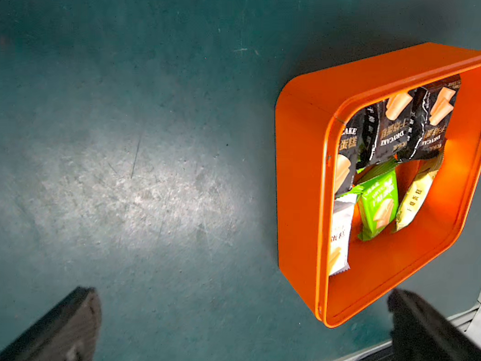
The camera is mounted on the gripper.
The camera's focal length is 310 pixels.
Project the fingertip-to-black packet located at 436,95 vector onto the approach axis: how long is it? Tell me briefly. Something like 0.170 meters.
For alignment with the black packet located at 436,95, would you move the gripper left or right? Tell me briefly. Right, I think.
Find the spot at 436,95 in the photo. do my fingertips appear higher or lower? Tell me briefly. In the photo, the fingertips appear lower than the spot at 436,95.
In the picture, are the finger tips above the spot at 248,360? Yes.
